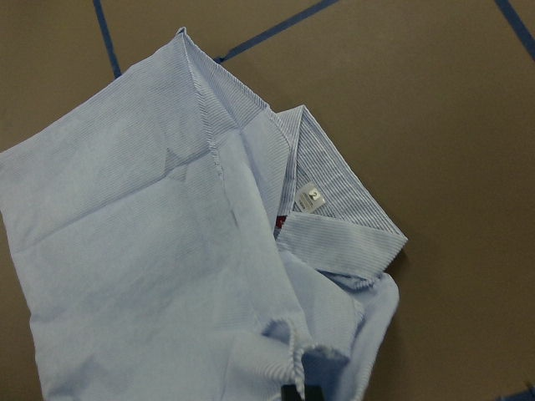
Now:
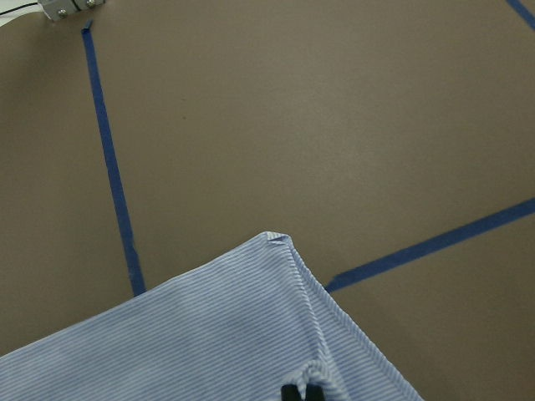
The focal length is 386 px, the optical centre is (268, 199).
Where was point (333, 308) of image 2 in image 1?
[225, 65]
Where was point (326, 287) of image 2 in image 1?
[225, 57]
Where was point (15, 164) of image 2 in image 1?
[41, 15]
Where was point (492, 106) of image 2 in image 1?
out of view
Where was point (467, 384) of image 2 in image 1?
[299, 98]
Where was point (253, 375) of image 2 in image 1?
[180, 108]
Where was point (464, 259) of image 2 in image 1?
[310, 28]
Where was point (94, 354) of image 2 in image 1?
[97, 112]
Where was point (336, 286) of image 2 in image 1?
[231, 56]
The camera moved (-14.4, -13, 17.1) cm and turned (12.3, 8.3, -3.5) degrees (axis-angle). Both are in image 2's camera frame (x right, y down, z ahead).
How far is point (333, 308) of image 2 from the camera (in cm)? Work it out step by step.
In image 1: (225, 65)
Lens distortion: small
With the camera's turn undone = (225, 65) rotated by (-12.3, -8.3, 3.5) degrees = (176, 147)
Shift in y = 147 - 308 = -161 px
Pixels from centre = 147 - 199 = -52 px
Depth = (focal length · move down - pixels from centre · move ahead) / shift = (386 · (-13) - (-52) · 17.1) / (-161) = (-5018 - (-889.2)) / (-161) = -4128.8 / (-161) = 25.6 cm
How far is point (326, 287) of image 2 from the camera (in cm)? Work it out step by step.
In image 1: (225, 57)
Lens distortion: small
With the camera's turn undone = (225, 57) rotated by (-12.3, -8.3, 3.5) degrees = (177, 139)
Shift in x = 177 - 326 = -149 px
Pixels from centre = 177 - 268 = -91 px
Depth = (focal length · move right - pixels from centre · move ahead) / shift = (386 · (-14.4) - (-91) · 17.1) / (-149) = (-5558.4 - (-1556.1)) / (-149) = -4002.3 / (-149) = 26.9 cm
